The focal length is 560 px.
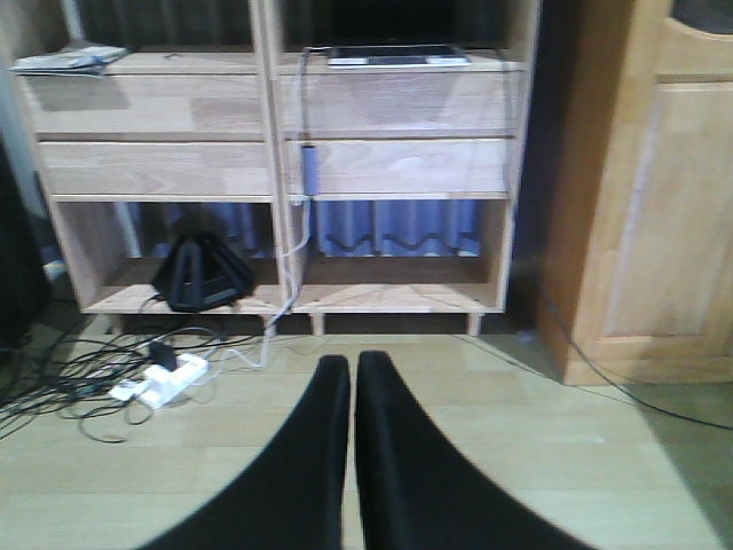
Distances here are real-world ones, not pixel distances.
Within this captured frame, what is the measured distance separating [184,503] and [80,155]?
0.837m

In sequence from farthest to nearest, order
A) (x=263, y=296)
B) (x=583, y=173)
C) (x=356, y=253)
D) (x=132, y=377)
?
(x=356, y=253), (x=263, y=296), (x=132, y=377), (x=583, y=173)

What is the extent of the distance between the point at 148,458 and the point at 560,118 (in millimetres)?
1195

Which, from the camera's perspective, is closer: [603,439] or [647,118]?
[647,118]

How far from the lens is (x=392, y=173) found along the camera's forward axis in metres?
1.307

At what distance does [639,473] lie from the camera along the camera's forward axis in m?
1.164

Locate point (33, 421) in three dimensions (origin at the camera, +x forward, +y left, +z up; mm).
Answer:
(1337, 750, -397)

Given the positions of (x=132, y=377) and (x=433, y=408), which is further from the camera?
(x=132, y=377)

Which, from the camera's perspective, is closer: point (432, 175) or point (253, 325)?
point (432, 175)

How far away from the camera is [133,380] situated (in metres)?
1.432

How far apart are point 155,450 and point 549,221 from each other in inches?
42.60

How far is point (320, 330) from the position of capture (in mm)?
1593

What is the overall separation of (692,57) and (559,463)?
83.5 centimetres

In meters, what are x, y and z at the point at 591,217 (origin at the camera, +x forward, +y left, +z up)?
(1.218, -0.506, 0.073)

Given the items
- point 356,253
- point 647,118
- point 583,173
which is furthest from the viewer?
point 356,253

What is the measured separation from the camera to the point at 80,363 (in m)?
1.512

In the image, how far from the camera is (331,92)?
1.218 m

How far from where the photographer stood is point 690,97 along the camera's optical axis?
108.7cm

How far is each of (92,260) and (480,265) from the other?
3.672 feet

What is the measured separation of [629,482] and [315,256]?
1027mm

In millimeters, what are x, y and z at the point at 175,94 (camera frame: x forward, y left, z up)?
(1234, 387, 340)

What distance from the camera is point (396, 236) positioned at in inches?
69.97

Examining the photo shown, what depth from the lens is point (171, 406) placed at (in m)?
1.356
